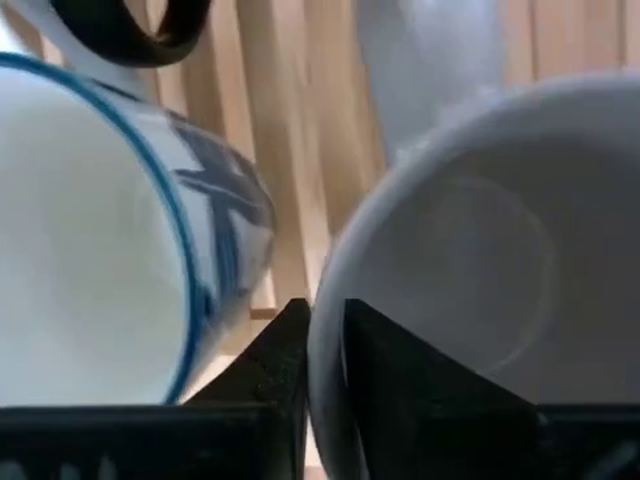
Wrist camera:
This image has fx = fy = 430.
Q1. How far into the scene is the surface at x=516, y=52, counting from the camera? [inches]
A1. 6.7 inches

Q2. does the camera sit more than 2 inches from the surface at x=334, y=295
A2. yes

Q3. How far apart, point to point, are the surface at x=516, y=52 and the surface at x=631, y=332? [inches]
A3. 4.2 inches

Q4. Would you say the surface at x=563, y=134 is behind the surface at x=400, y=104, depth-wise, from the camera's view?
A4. no

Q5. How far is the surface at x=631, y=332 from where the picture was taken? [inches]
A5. 5.2 inches

